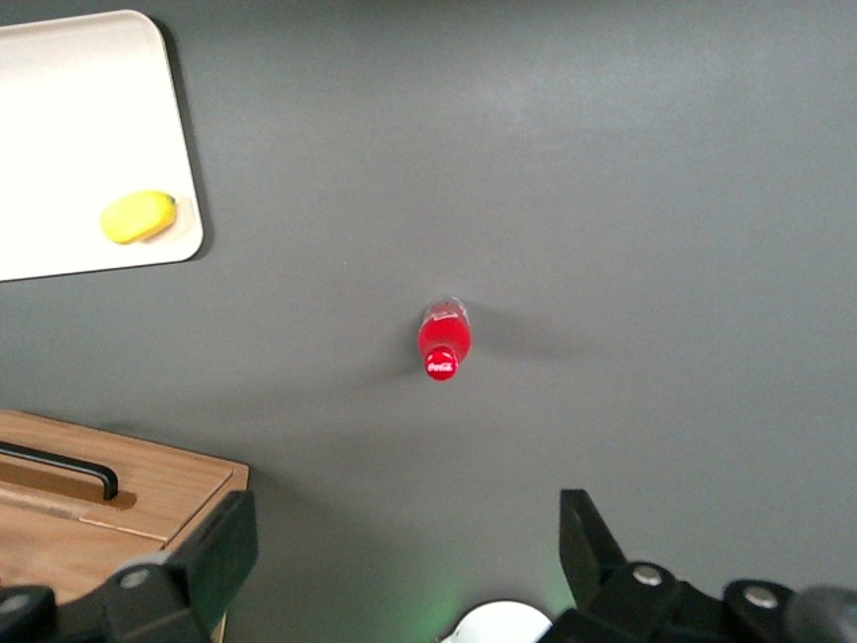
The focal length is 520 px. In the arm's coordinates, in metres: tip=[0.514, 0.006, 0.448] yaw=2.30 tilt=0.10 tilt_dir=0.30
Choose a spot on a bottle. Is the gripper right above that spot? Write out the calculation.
Bottle: pixel (443, 338)
Where the gripper would land: (443, 283)
Error right in the picture ≈ 0.004 m
Error up in the picture ≈ -0.028 m
Picture right, in the arm's axes = (cos(yaw), sin(yaw)) = (cos(2.30), sin(2.30)) = (-0.666, 0.746)
Picture up, in the arm's axes = (-sin(yaw), cos(yaw)) = (-0.746, -0.666)
Move = error right × picture right + error up × picture up = 0.004 × (-0.666, 0.746) + (-0.028) × (-0.746, -0.666) = (0.018, 0.022) m
Target = tip + move = (0.514, 0.006) + (0.018, 0.022) = (0.532, 0.028) m
Length of the move = √(0.018² + 0.022²) = 0.028 m
Lined up (within 0.02 m)? 0.028 ≥ 0.02, so no
